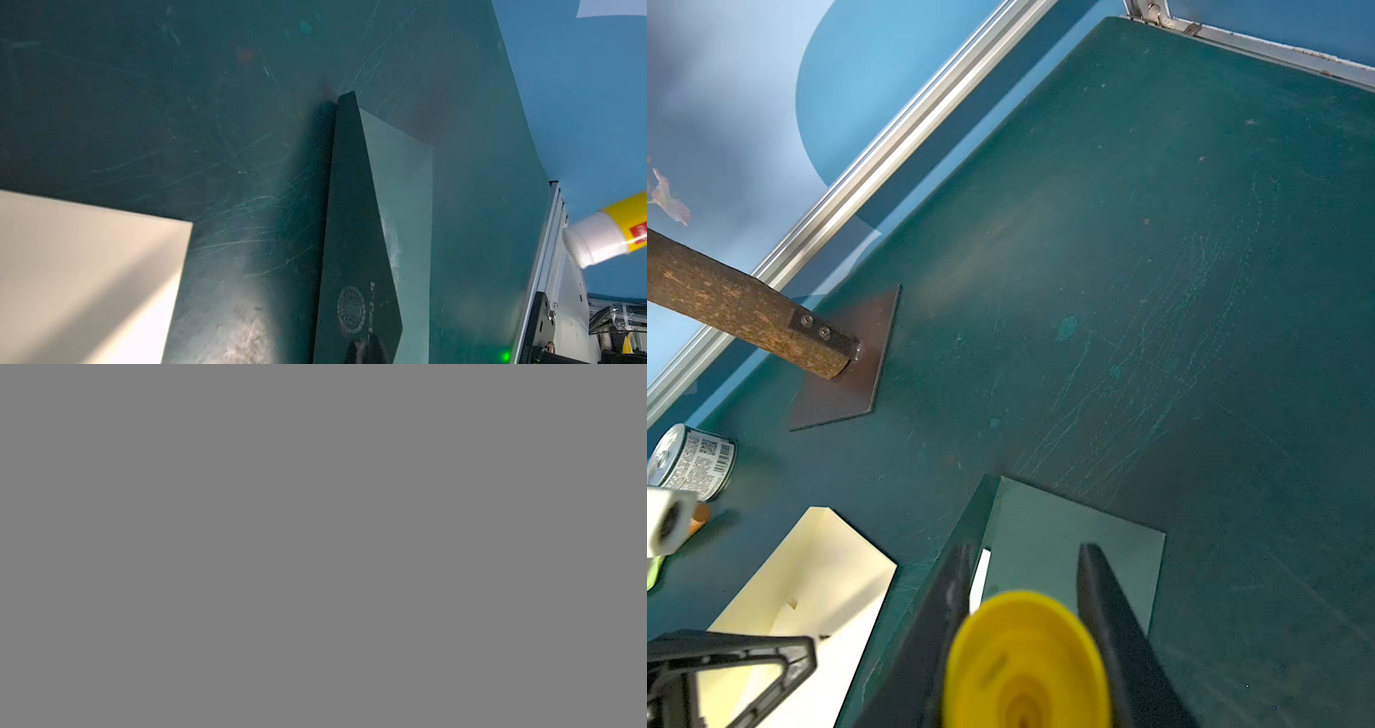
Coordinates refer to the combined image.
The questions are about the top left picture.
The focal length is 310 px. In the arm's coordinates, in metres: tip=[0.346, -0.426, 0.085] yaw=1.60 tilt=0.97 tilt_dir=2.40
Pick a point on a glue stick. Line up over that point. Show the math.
Glue stick: at (630, 222)
Going straight down, the gripper lands at: (256, 299)
Error right in the image ≈ 0.145 m
Error up in the image ≈ 0.032 m
Image right, in the arm's axes = (cos(yaw), sin(yaw)) = (cos(1.60), sin(1.60)) = (-0.029, 1.000)
Image up, in the arm's axes = (-sin(yaw), cos(yaw)) = (-1.000, -0.029)
Move = error right × image right + error up × image up = 0.145 × (-0.029, 1.000) + 0.032 × (-1.000, -0.029) = (-0.036, 0.144) m
Goal = tip + move = (0.346, -0.426) + (-0.036, 0.144) = (0.310, -0.282) m
Distance to move = √((-0.036)² + 0.144²) = 0.148 m
Lined up to begin with (within 0.02 m)? 0.148 ≥ 0.02, so no
